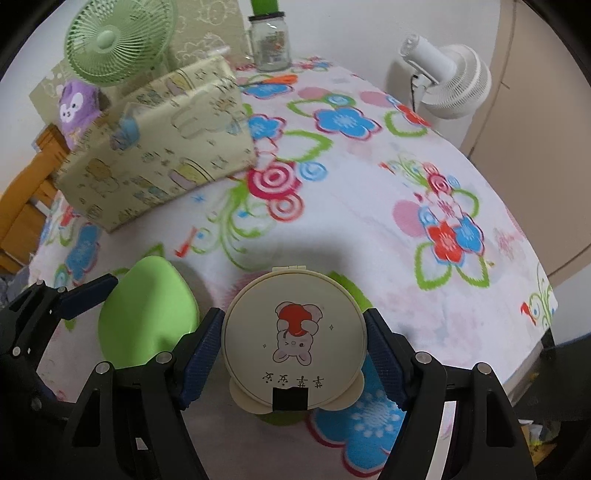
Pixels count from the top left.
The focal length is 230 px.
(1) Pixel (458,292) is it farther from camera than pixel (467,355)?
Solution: yes
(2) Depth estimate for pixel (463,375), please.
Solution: 0.06 m
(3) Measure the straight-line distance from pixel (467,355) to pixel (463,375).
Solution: 0.09 m
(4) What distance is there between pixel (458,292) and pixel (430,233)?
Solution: 0.05 m
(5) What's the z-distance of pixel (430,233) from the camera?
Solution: 0.16 m
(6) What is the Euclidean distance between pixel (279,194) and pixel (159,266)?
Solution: 0.12 m
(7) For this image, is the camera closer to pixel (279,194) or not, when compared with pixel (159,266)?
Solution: no
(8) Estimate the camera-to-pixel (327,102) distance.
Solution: 0.27 m
